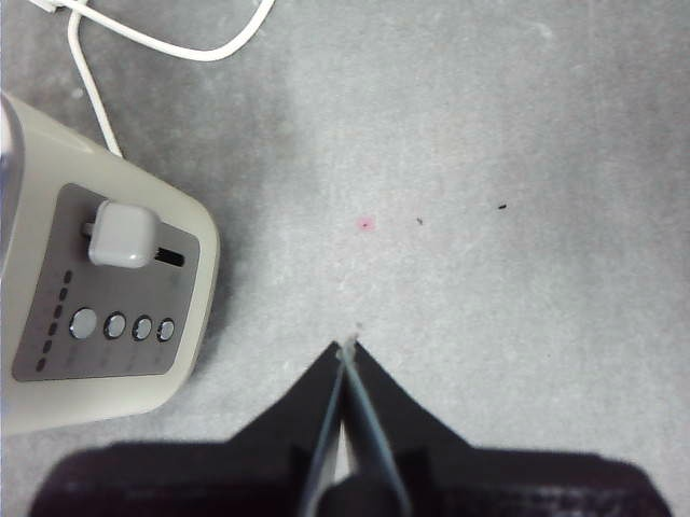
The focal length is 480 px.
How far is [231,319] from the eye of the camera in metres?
0.341

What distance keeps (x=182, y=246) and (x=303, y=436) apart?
22.8 centimetres

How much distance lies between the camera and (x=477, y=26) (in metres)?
0.342

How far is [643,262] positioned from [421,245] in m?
0.131

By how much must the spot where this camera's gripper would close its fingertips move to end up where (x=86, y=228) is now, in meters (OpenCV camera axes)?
(-0.118, -0.038, 0.082)

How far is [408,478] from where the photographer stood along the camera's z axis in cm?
6.7

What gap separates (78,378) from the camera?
222 millimetres

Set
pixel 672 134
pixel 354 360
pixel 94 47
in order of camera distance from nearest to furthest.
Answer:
pixel 354 360 < pixel 672 134 < pixel 94 47

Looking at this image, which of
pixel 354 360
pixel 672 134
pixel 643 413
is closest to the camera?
pixel 354 360

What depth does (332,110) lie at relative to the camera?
0.354m

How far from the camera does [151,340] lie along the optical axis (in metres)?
0.266

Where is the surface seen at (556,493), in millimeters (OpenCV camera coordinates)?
(22, 26, 54)

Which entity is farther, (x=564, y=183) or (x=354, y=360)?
(x=564, y=183)

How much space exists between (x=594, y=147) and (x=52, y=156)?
29.8 centimetres

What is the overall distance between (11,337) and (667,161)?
0.352 metres

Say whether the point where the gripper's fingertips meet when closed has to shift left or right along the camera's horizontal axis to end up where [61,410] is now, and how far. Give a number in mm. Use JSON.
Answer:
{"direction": "left", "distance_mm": 131}

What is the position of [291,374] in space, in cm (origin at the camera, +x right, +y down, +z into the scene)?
(-4.1, 7.8, 32.4)

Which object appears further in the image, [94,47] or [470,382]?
[94,47]

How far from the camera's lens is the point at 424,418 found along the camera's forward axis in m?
0.090

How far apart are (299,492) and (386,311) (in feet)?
0.834

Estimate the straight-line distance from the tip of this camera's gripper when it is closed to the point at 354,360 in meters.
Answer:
0.018

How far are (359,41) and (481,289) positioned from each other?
0.665ft

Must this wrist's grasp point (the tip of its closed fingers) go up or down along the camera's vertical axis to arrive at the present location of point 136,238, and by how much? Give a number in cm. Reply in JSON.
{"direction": "up", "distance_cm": 3.4}

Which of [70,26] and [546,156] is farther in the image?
[70,26]

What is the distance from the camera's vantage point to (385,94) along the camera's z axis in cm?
34.8

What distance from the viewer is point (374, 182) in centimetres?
33.7

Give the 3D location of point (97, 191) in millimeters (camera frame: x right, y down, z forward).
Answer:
(-116, -30, 222)
